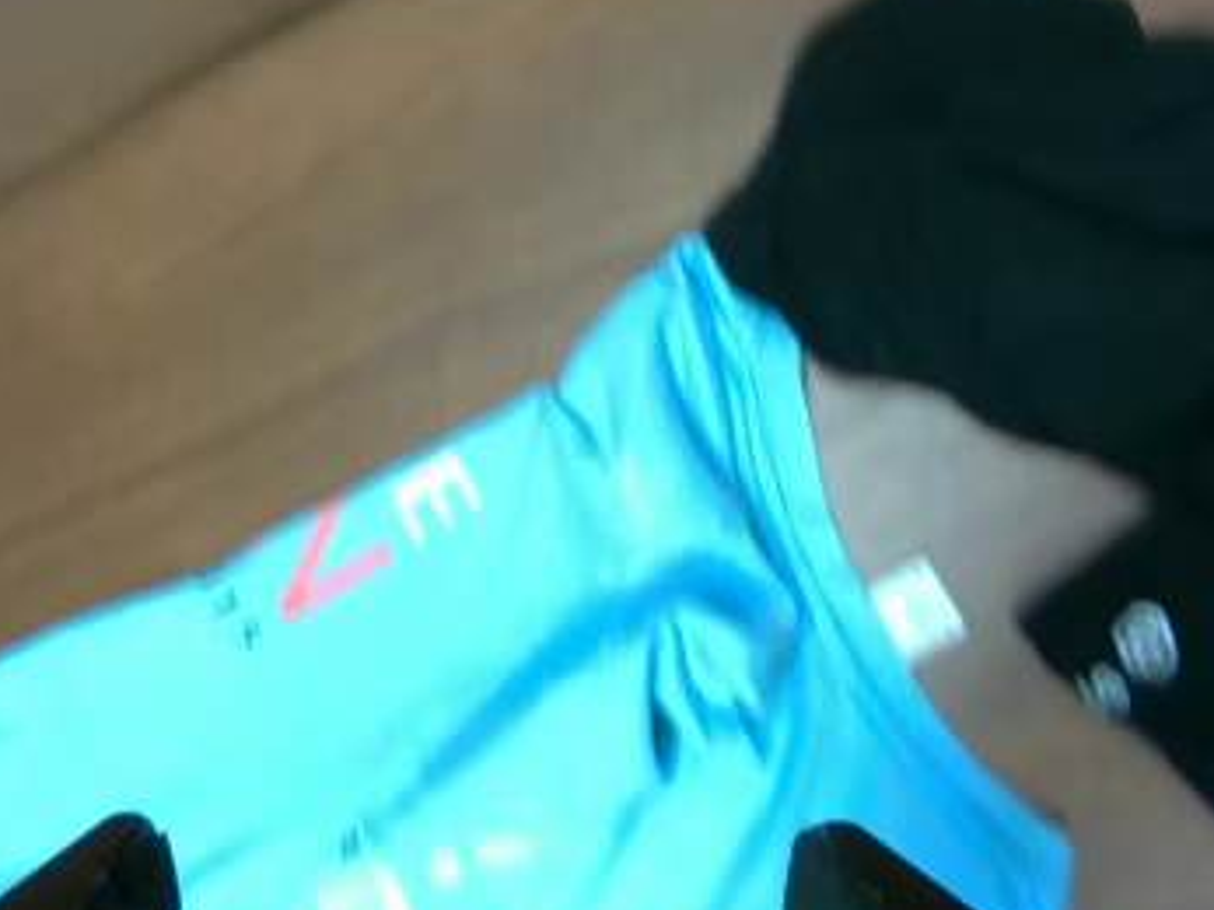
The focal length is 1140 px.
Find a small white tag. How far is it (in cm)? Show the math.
Location: (911, 593)
Edge pixels: (896, 567), (937, 648)
Apparent size = √((937 − 896)² + (648 − 567)²) = 91 px
Physical size ≈ 3.1 cm
Depth = focal length × physical size / apparent size = 1140 × 3.1 / 91 = 38.8 cm
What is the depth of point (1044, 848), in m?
0.377
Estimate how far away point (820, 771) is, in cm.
40.4
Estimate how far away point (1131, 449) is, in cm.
37.2
